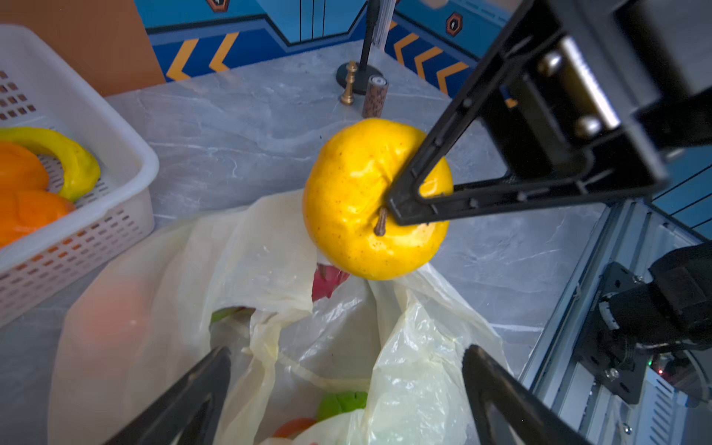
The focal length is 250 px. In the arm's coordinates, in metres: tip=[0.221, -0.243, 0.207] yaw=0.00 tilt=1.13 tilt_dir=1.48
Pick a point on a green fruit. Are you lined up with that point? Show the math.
Green fruit: pixel (341, 400)
Where the gripper would land if it went straight down: (314, 398)
Offset right in the picture ≈ 0.024 m
Offset up in the picture ≈ -0.003 m
Picture right, in the arm's axes = (cos(yaw), sin(yaw)) = (cos(0.00), sin(0.00)) = (1.000, 0.000)
Picture up, in the arm's axes = (-sin(yaw), cos(yaw)) = (0.000, 1.000)
Move = offset right * picture right + offset up * picture up = 0.024 * (1.000, 0.000) + (-0.003) * (0.000, 1.000) = (0.024, -0.003) m
New position = tip + move = (0.221, -0.243) + (0.024, -0.003) = (0.245, -0.246) m
Distance to move = sqrt(0.024^2 + (-0.003)^2) = 0.024 m
Lined up (within 0.02 m)? 0.024 >= 0.02, so no
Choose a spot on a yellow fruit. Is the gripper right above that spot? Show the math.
Yellow fruit: pixel (362, 200)
Where the gripper would land if it went straight down: (314, 398)
Offset right in the picture ≈ 0.002 m
Offset up in the picture ≈ 0.054 m
Picture right, in the arm's axes = (cos(yaw), sin(yaw)) = (cos(0.00), sin(0.00)) = (1.000, 0.000)
Picture up, in the arm's axes = (-sin(yaw), cos(yaw)) = (0.000, 1.000)
Move = offset right * picture right + offset up * picture up = 0.002 * (1.000, 0.000) + 0.054 * (0.000, 1.000) = (0.002, 0.054) m
New position = tip + move = (0.221, -0.243) + (0.002, 0.054) = (0.223, -0.189) m
Distance to move = sqrt(0.002^2 + 0.054^2) = 0.054 m
Lined up (within 0.02 m)? 0.054 >= 0.02, so no
